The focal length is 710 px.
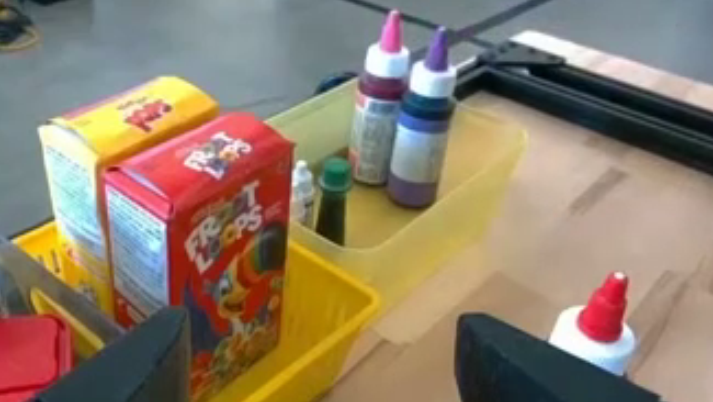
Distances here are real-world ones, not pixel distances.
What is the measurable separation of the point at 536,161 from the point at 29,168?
5.806ft

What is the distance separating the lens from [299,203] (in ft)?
1.376

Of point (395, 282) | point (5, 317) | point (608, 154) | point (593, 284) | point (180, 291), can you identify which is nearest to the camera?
point (5, 317)

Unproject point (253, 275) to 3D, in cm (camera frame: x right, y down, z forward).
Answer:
(-4.7, 3.4, 31.7)

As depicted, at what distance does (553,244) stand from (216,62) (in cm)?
236.9

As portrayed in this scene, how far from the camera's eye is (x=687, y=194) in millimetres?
551

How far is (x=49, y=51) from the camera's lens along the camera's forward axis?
262.6 cm

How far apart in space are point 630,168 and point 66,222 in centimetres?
43.1

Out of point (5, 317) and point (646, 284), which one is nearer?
point (5, 317)

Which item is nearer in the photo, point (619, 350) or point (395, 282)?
point (619, 350)

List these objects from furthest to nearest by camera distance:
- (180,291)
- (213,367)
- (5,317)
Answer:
(213,367) > (180,291) > (5,317)

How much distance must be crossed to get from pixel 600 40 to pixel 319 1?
123.7 cm

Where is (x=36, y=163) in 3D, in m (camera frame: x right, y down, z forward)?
(-0.943, -0.111, 1.989)

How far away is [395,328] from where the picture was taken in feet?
1.291

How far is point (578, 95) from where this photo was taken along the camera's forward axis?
24.98 inches

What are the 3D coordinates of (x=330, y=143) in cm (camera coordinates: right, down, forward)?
(-2.0, -3.9, 48.6)

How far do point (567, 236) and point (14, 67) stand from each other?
250.0cm

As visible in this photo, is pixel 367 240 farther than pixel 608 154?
No

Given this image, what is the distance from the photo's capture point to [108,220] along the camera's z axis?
28.0cm

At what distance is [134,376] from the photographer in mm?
77

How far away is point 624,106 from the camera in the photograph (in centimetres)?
64.0

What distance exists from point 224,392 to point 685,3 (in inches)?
154.15

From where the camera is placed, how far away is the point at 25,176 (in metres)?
1.929
